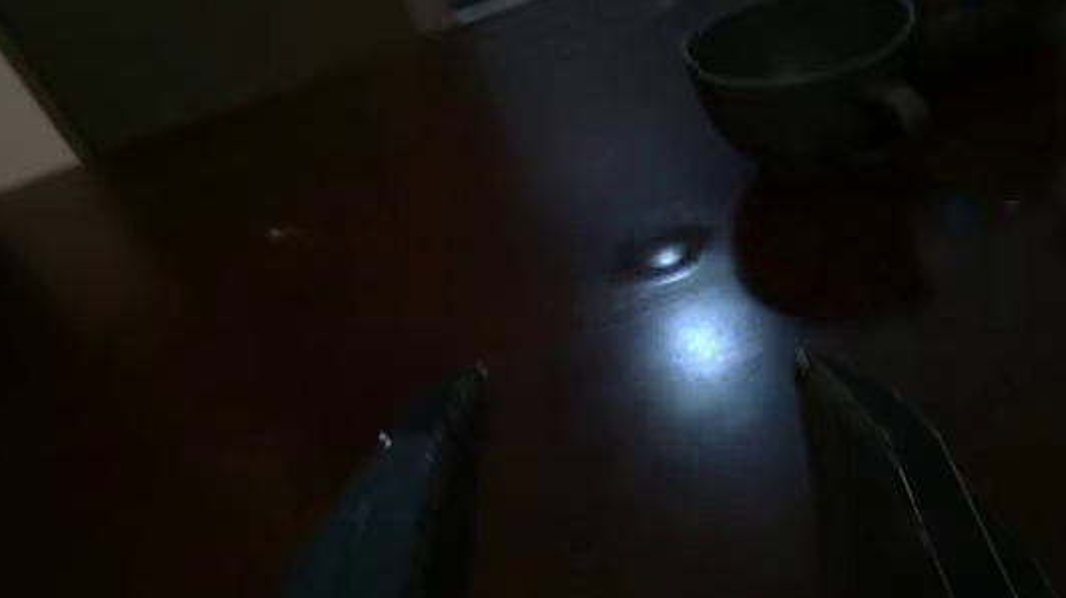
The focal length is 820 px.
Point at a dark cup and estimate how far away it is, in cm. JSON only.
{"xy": [840, 93], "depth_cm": 32.4}
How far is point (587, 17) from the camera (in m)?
0.619
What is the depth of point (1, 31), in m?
0.918
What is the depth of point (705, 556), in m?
0.225
